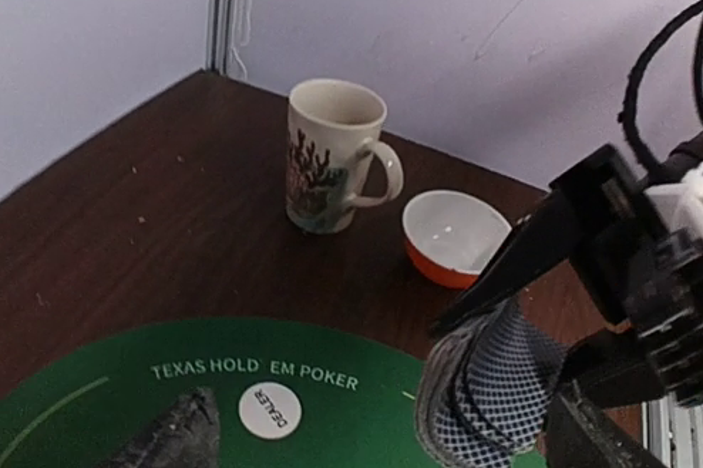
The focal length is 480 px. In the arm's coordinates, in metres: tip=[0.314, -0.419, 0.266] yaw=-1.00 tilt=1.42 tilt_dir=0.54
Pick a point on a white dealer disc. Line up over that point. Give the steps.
White dealer disc: pixel (268, 406)
Where the gripper would land: below the image
Error right in the image ≈ -0.045 m
Error up in the image ≈ 0.124 m
Image right, in the arm's axes = (cos(yaw), sin(yaw)) = (cos(-1.00), sin(-1.00)) = (0.540, -0.841)
Image up, in the arm's axes = (-sin(yaw), cos(yaw)) = (0.841, 0.540)
Move = error right × image right + error up × image up = -0.045 × (0.540, -0.841) + 0.124 × (0.841, 0.540) = (0.080, 0.105) m
Target = tip + move = (0.314, -0.419) + (0.080, 0.105) = (0.394, -0.314) m
Length of the move = √(0.080² + 0.105²) = 0.132 m
Lined up to begin with (within 0.02 m)? 0.132 ≥ 0.02, so no
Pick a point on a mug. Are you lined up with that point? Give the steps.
Mug: pixel (318, 140)
Where the gripper would land: below the image
Error right in the image ≈ -0.039 m
Error up in the image ≈ 0.315 m
Image right, in the arm's axes = (cos(yaw), sin(yaw)) = (cos(-1.00), sin(-1.00)) = (0.540, -0.841)
Image up, in the arm's axes = (-sin(yaw), cos(yaw)) = (0.841, 0.540)
Move = error right × image right + error up × image up = -0.039 × (0.540, -0.841) + 0.315 × (0.841, 0.540) = (0.244, 0.203) m
Target = tip + move = (0.314, -0.419) + (0.244, 0.203) = (0.558, -0.216) m
Length of the move = √(0.244² + 0.203²) = 0.317 m
Lined up (within 0.02 m)? 0.317 ≥ 0.02, so no
